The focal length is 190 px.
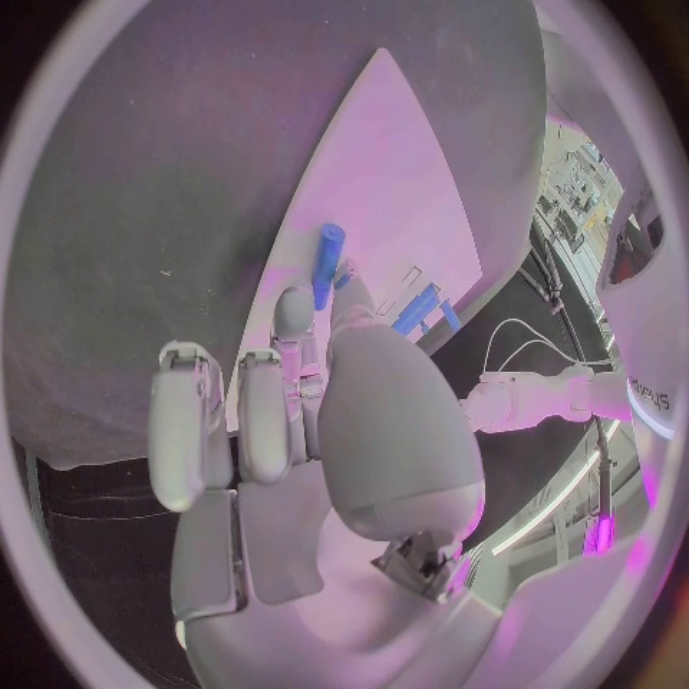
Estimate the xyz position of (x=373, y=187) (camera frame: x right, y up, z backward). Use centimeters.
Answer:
(2.2, 7.5, -10.0)

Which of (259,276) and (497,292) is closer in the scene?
(259,276)

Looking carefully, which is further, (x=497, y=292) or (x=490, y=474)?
(x=490, y=474)

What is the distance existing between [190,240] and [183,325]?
0.06m

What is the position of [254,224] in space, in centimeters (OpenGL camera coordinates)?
(-4.3, 5.0, -8.9)

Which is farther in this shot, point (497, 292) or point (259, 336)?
point (497, 292)

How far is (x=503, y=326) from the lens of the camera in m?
0.58

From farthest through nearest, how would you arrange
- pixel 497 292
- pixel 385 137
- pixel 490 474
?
pixel 490 474
pixel 497 292
pixel 385 137

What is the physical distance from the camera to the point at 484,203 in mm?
156

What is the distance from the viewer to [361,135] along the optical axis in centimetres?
7.4

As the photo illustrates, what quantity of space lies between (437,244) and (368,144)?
0.13 m

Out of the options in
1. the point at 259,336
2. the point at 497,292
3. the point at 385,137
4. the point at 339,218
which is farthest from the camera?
the point at 497,292

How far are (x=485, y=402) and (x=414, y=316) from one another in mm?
303

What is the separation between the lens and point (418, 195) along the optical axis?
118mm

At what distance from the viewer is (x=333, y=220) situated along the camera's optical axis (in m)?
0.11

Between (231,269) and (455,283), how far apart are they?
309 millimetres

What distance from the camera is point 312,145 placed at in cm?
7.2

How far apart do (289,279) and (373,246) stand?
66mm

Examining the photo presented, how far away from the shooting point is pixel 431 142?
8.8 cm

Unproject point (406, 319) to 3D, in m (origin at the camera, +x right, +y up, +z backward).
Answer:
(0.079, 0.022, -0.211)

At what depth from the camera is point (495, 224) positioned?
0.20m

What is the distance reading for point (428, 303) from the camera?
0.635ft

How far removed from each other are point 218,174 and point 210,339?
0.10 m
